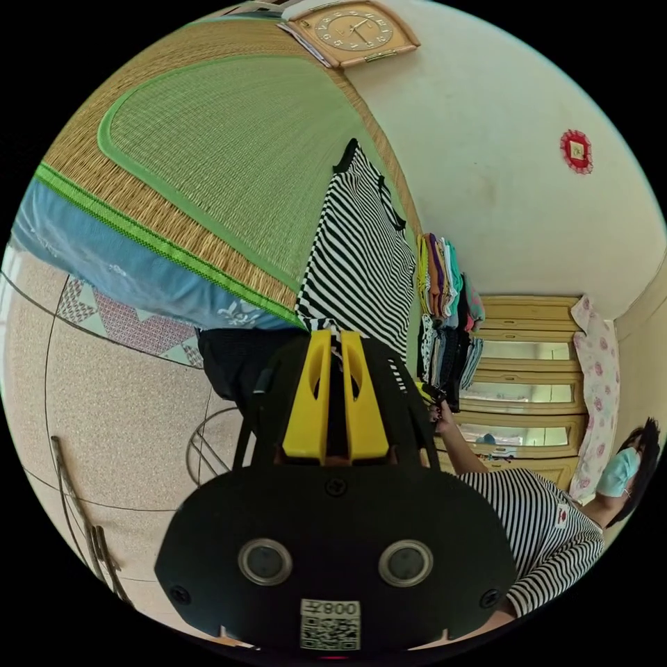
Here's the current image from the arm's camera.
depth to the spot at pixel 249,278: 233 mm
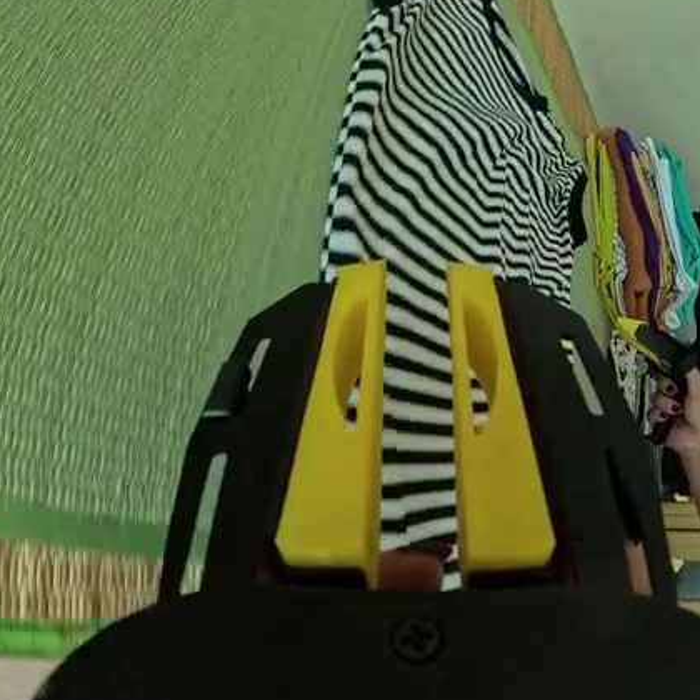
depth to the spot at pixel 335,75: 312 mm
